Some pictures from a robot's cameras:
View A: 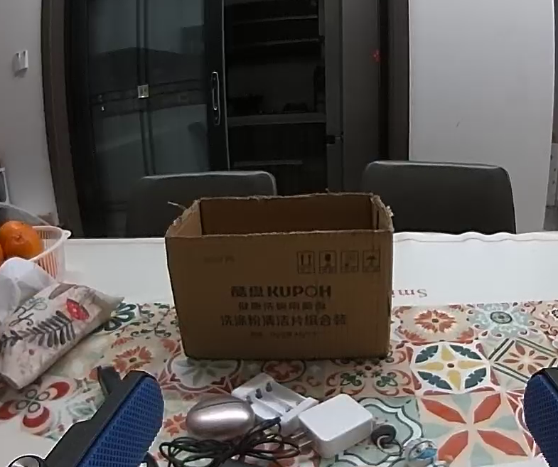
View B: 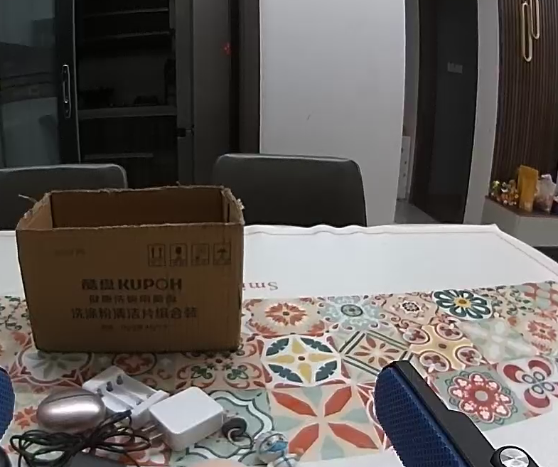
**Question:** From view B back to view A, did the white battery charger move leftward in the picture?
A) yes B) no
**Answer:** B

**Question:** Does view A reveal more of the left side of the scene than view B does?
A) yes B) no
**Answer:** A

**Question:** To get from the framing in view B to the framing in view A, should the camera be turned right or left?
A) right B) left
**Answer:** B

